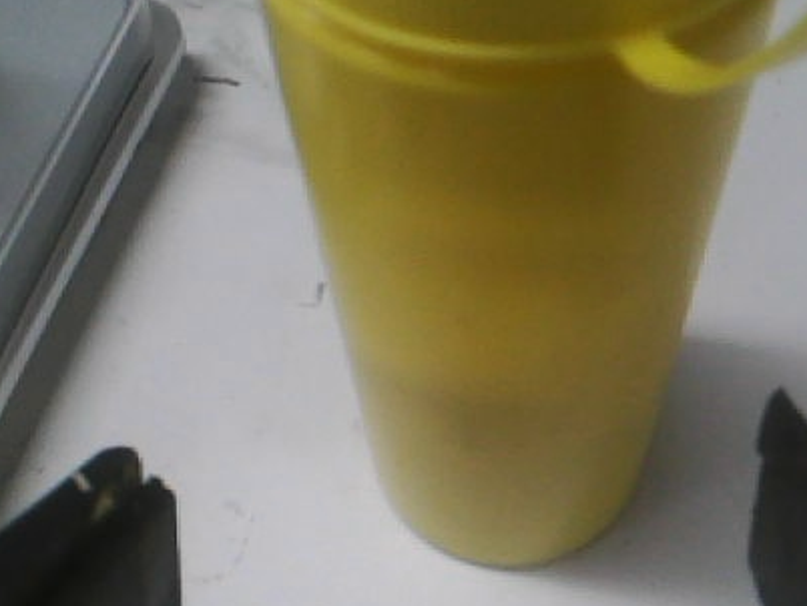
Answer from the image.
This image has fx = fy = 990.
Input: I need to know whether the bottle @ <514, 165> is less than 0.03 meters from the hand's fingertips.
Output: no
